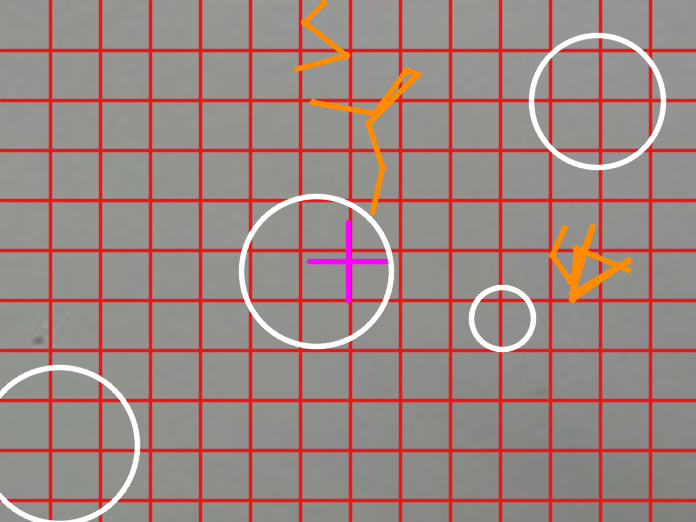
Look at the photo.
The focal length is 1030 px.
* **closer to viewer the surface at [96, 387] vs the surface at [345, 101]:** the surface at [96, 387]
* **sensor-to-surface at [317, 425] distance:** 25.1 cm
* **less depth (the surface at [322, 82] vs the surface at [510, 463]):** the surface at [510, 463]
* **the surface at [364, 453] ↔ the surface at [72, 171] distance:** 14.6 cm
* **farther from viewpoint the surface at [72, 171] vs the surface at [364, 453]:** the surface at [72, 171]
